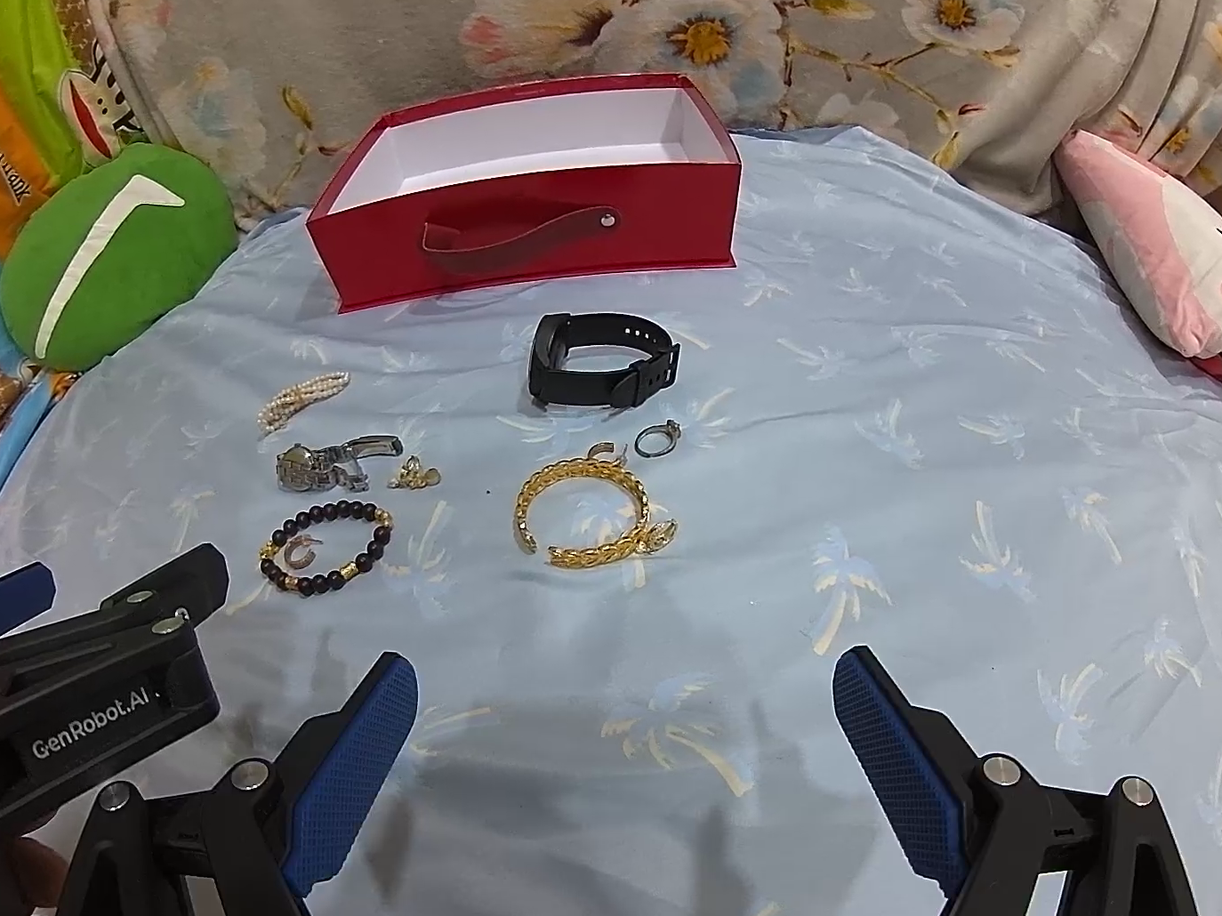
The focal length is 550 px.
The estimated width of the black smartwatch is 78 millimetres.
